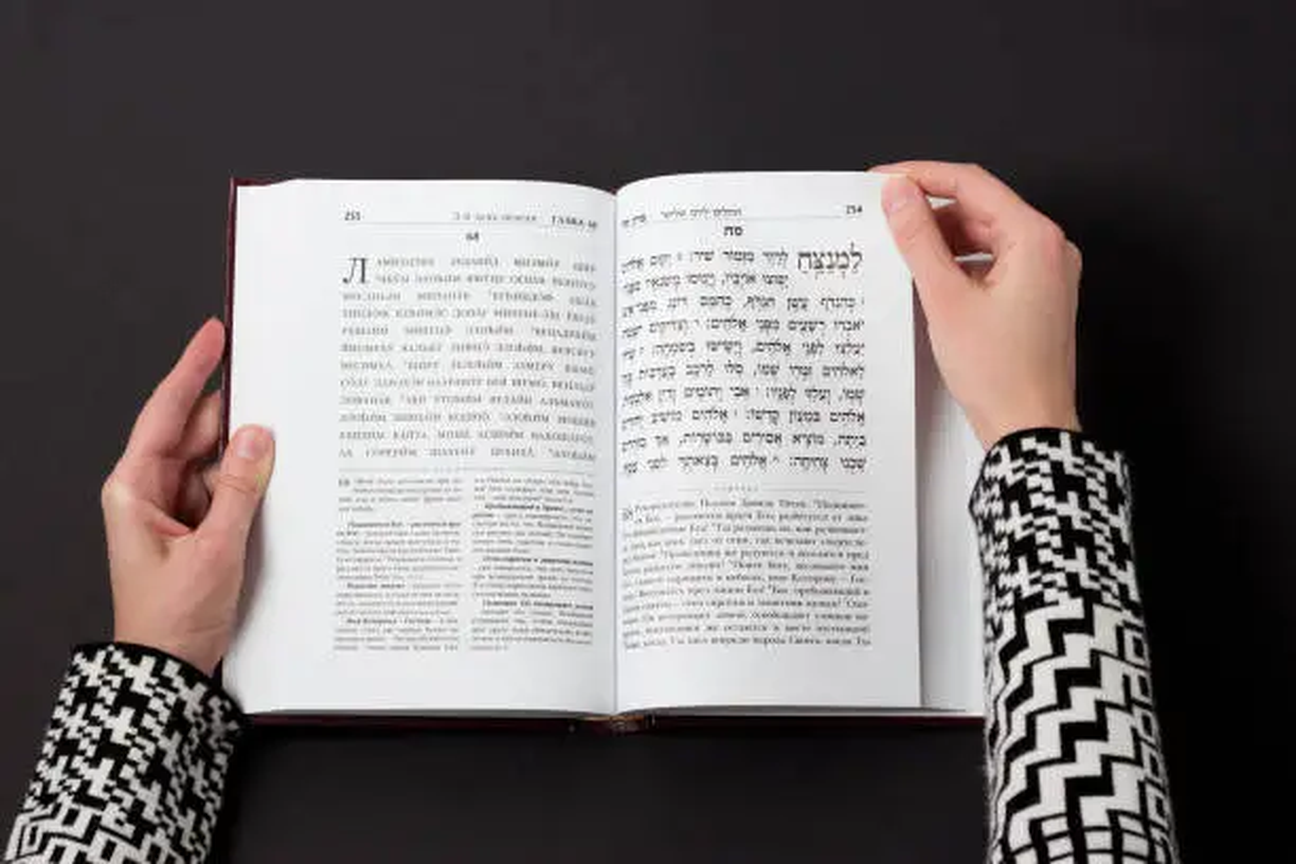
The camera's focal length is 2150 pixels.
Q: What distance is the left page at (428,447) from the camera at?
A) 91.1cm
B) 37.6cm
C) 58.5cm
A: A) 91.1cm
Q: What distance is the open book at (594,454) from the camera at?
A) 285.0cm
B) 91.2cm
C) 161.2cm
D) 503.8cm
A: B) 91.2cm
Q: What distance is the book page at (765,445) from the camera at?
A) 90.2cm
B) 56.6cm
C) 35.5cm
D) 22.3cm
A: A) 90.2cm
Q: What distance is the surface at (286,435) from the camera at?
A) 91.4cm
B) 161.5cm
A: A) 91.4cm
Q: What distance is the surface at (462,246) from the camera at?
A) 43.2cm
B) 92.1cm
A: B) 92.1cm
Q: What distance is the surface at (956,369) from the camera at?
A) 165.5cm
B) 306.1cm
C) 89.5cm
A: C) 89.5cm
